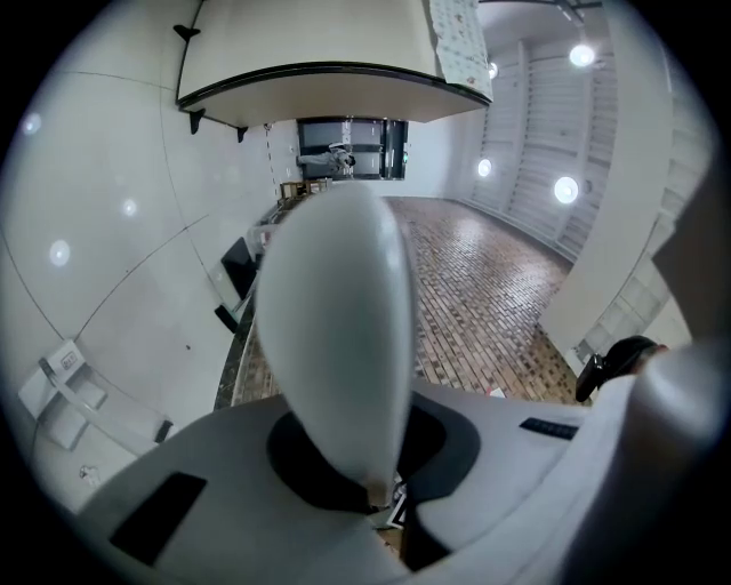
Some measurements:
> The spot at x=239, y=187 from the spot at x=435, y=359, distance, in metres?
2.020
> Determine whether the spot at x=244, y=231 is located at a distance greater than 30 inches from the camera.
Yes.
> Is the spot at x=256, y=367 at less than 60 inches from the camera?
Yes.
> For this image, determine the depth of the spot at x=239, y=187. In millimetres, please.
1165
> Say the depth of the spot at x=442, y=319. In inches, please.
48.3
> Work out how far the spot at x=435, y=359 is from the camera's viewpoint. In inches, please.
38.3
